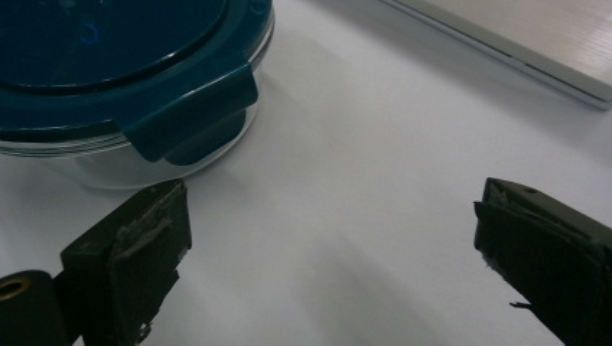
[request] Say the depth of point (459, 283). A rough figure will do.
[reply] 0.14 m.
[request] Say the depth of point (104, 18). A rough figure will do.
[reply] 0.13 m.
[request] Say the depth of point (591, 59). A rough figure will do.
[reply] 0.20 m.
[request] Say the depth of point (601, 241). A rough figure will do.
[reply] 0.06 m.
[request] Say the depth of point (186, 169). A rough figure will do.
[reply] 0.17 m.
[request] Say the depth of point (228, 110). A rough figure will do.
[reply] 0.12 m.
